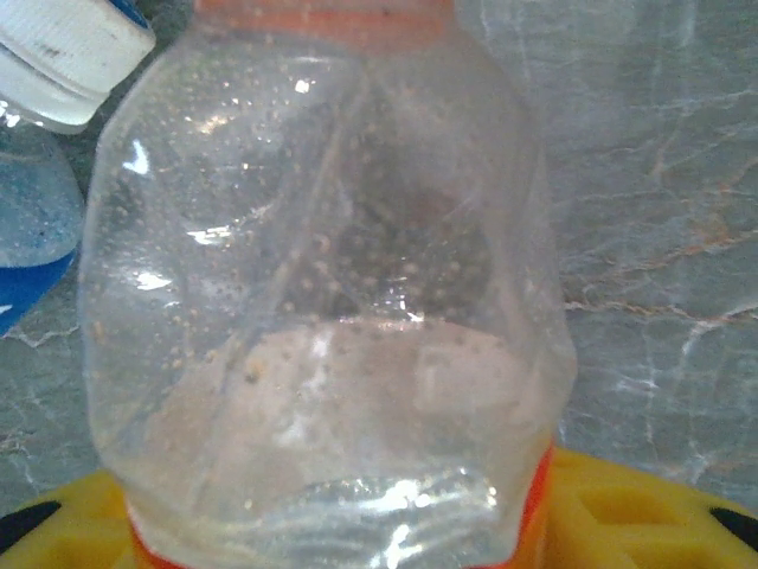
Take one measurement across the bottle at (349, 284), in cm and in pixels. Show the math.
Actual span ≈ 12.6 cm
Edge pixels: (82, 284), (558, 284)
Apparent span = 558 − 82 = 476 px
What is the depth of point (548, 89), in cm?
10.5
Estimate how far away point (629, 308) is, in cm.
12.6
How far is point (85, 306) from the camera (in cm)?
12.3
